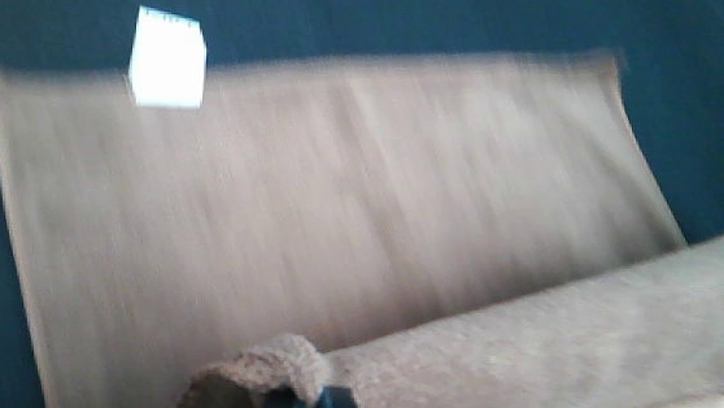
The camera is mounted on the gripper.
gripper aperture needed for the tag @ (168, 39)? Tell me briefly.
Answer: Side to side, the width of the tag @ (168, 39) is about 32 mm.
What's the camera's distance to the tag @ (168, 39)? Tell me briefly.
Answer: The camera is separated from the tag @ (168, 39) by 283 mm.
